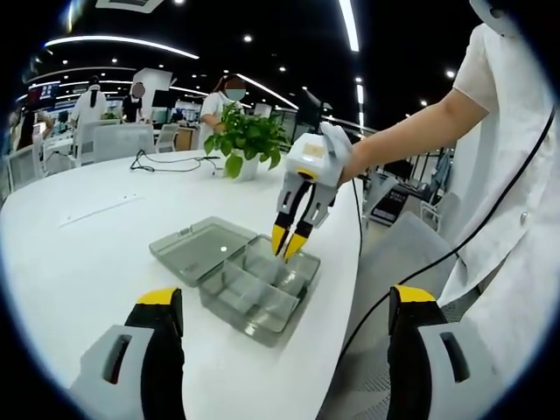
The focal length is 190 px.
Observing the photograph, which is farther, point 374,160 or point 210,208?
point 210,208

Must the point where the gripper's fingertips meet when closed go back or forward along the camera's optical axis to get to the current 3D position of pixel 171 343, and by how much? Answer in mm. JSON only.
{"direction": "back", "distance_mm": 63}

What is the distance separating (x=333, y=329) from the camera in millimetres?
210

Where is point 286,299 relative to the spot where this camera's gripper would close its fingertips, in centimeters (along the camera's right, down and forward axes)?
(-0.1, 5.0, 8.6)

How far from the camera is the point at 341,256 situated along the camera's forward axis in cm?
38.9

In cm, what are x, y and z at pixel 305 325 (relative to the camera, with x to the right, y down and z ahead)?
(2.9, 15.8, 21.1)

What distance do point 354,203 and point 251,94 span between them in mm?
5683

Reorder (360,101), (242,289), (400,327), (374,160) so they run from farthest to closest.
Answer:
(360,101), (374,160), (242,289), (400,327)

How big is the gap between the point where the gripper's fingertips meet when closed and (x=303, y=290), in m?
0.120

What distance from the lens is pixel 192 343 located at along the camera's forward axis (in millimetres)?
147

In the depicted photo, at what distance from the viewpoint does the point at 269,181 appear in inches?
32.41

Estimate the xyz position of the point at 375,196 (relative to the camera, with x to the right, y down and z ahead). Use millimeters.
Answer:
(741, -101, 1360)

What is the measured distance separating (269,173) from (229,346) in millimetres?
874

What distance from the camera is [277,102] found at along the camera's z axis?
5.256m

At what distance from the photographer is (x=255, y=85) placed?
4580 millimetres

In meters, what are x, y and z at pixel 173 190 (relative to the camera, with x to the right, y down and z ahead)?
(-0.346, -0.058, 0.502)

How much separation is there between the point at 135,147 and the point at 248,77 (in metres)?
4.804

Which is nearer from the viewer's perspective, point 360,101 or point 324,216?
point 324,216

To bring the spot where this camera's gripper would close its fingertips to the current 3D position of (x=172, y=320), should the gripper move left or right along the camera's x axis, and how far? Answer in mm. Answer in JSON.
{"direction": "left", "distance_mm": 57}

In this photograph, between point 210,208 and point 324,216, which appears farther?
point 210,208

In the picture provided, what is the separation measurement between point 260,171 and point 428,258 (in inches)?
35.15

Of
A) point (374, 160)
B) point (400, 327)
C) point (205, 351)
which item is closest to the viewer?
point (400, 327)

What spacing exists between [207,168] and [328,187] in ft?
2.327

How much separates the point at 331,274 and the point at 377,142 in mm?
252

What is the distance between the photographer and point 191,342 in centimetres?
14.7

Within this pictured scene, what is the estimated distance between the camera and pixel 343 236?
48.0 centimetres

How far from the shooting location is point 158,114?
256.5 centimetres
